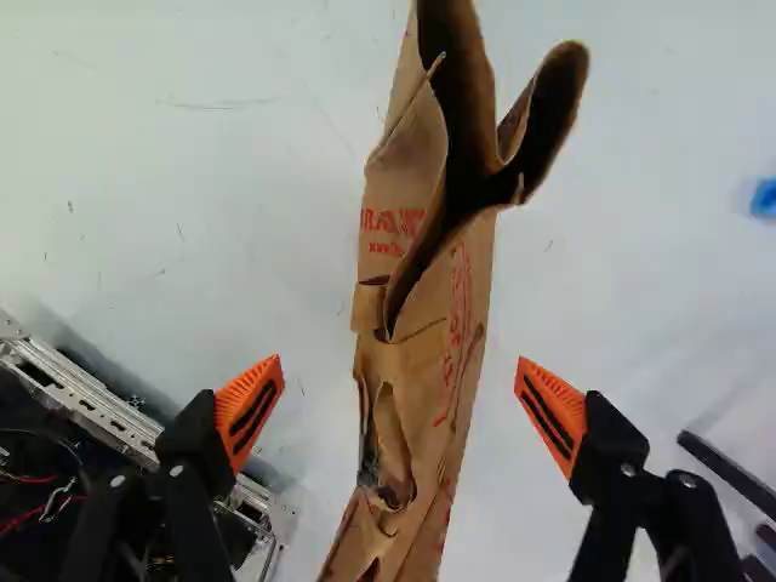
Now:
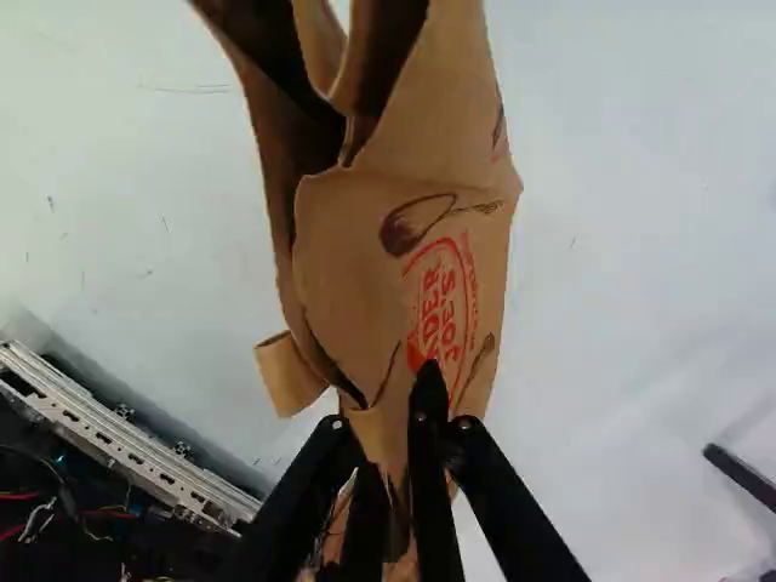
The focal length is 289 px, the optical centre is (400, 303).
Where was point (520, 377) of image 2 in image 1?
[505, 368]
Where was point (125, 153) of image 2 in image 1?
[143, 162]
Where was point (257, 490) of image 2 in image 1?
[262, 477]
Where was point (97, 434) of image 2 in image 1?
[112, 422]
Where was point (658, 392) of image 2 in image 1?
[633, 382]
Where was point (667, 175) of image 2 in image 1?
[634, 184]
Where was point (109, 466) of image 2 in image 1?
[123, 451]
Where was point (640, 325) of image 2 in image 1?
[614, 320]
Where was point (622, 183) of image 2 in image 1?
[594, 191]
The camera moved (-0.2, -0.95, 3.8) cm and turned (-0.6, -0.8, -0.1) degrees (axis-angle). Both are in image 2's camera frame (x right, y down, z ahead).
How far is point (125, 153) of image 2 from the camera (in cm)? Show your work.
Match in image 1: (143, 162)
Lens distortion: too large to triangulate
Depth by eye ≈ 35.0 cm
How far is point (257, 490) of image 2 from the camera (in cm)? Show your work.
Match in image 1: (262, 477)
Lens distortion: small
Without the rotation = (262, 477) rotated by (0.6, 0.8, 0.1) degrees = (267, 472)
Shift in y = 472 - 490 = -18 px
Pixels from centre = 472 - 303 = 169 px
Depth = (focal length · move down - pixels from centre · move ahead) / shift = (289 · (-0.95) - 169 · 3.8) / (-18) = (-274.55 - 642.2) / (-18) = -916.75 / (-18) = 50.9 cm
